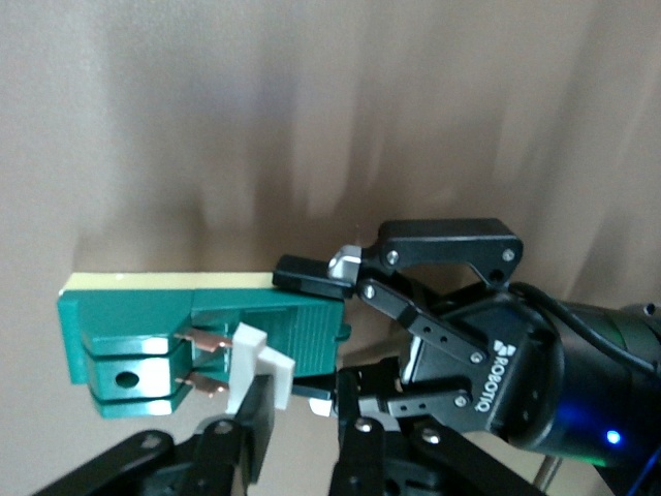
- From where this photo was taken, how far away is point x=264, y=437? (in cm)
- 13.9 centimeters
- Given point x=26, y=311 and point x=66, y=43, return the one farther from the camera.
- point x=26, y=311
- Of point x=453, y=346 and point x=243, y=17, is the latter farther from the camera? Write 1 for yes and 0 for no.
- 0
